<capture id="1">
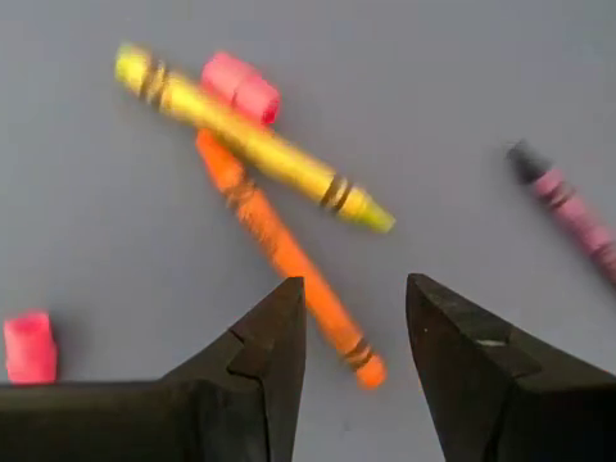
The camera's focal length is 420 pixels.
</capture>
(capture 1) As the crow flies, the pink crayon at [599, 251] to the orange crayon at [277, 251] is four inches.
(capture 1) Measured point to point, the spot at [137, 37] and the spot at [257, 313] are four inches apart.
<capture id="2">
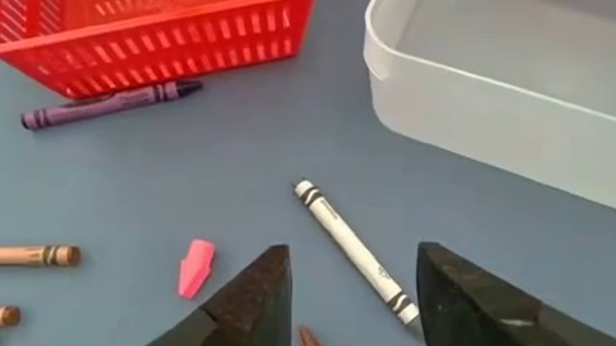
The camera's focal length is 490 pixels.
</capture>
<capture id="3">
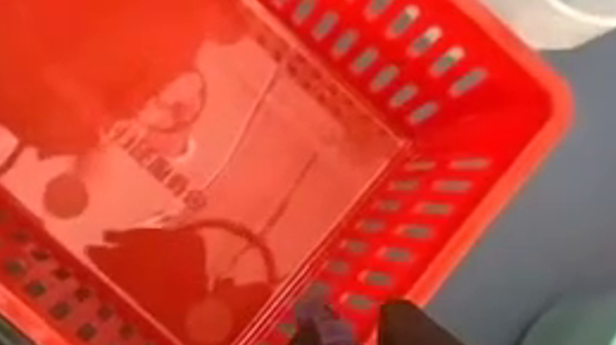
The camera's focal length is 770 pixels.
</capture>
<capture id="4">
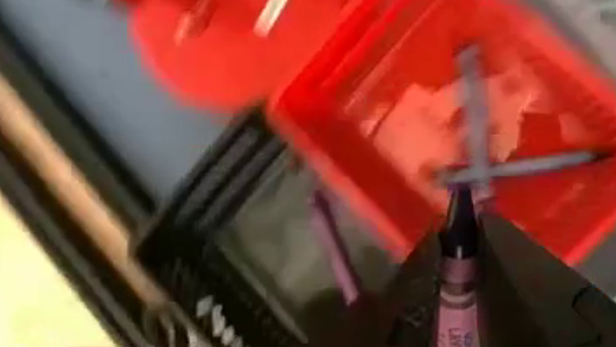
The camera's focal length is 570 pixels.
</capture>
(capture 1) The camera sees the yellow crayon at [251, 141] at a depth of five inches.
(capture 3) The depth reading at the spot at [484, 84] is seven inches.
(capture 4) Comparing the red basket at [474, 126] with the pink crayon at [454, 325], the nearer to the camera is the pink crayon.
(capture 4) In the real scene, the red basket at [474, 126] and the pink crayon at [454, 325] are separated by nine inches, point to point.
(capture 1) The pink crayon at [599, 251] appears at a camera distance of six inches.
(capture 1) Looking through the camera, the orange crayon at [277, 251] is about five inches away.
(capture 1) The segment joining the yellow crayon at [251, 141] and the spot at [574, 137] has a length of five inches.
